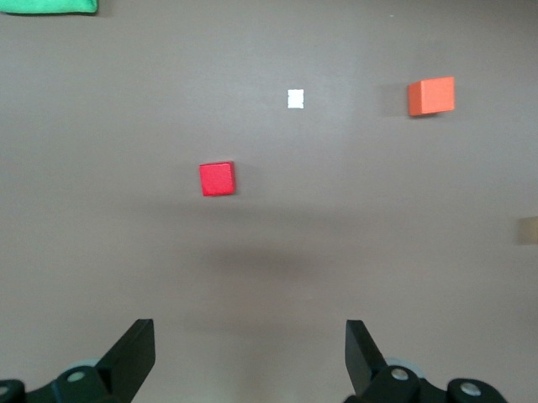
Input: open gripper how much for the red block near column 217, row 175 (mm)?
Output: Roughly 51 mm.
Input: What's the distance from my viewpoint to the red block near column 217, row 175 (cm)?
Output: Roughly 51 cm.
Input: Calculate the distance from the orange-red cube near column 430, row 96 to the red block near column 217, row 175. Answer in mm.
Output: Roughly 346 mm.
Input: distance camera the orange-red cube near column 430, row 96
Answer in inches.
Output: Roughly 19 in.
